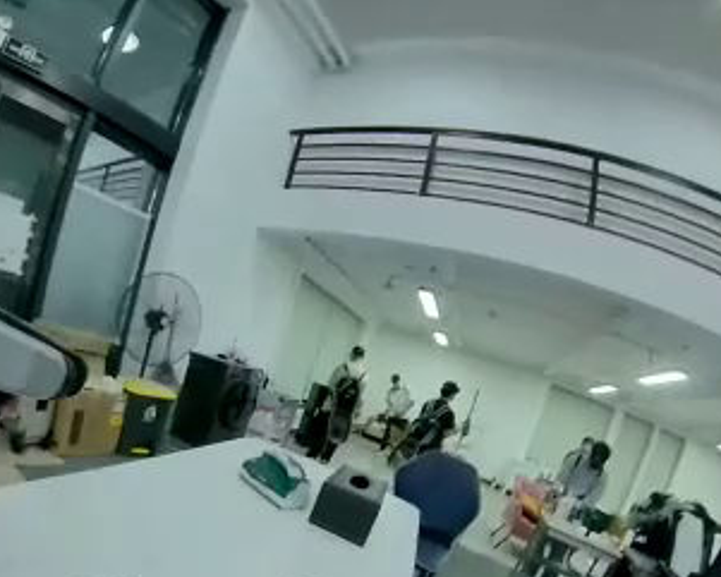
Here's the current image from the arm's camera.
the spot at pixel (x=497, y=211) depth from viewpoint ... 341.1 centimetres
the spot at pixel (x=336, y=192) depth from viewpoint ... 391.0 centimetres
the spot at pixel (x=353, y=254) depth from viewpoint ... 458.4 centimetres
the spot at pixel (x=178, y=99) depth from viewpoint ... 333.9 centimetres
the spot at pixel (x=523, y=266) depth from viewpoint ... 326.0 centimetres
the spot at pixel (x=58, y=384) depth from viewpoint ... 11.4 centimetres
